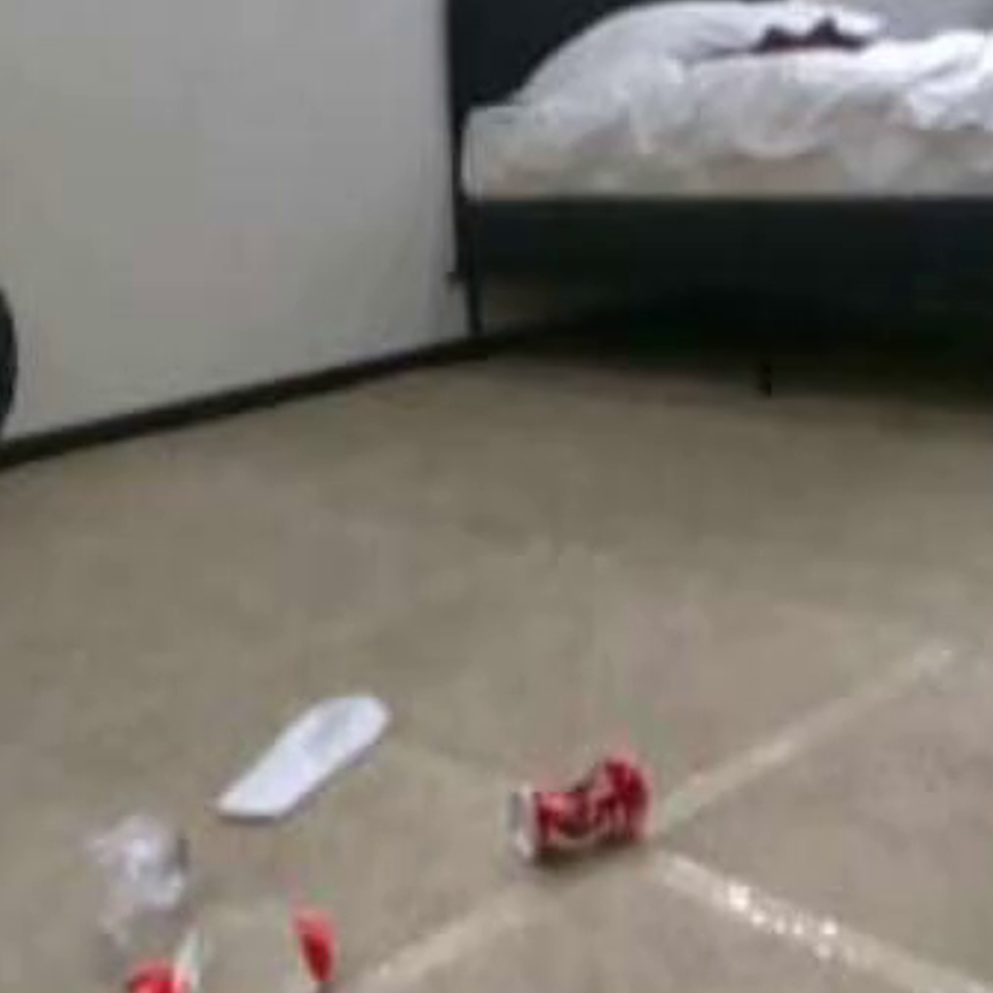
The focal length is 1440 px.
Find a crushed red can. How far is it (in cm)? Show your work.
Position in the image: (601, 811)
Edge pixels: (510, 835), (647, 789)
Size in pixels = √((647 − 510)² + (835 − 789)²) = 145 px
Real size ≈ 13.1 cm
Depth = focal length × real size / size in pixels = 1440 × 13.1 / 145 = 130.1 cm
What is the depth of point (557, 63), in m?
3.720
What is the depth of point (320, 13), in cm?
345.1
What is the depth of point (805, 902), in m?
1.179
